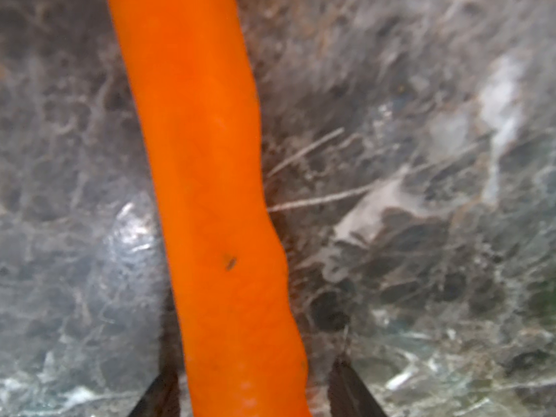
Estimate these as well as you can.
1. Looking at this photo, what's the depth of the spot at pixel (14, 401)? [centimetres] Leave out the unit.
9.6
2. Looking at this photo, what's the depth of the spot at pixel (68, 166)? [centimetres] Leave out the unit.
6.1
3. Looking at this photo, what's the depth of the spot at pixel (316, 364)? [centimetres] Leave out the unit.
9.4
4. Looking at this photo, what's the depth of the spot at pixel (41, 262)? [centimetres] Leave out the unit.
7.2
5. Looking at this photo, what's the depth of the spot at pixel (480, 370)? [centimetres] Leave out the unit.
10.0
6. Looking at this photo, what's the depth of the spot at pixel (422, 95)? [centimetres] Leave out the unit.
6.0
